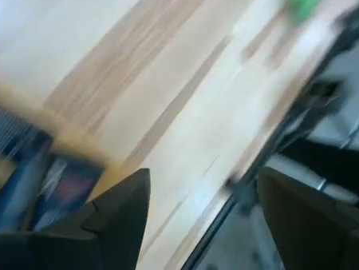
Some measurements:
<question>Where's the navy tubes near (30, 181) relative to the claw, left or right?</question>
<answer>I'd say left.</answer>
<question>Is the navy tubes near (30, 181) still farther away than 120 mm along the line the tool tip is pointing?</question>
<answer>no</answer>
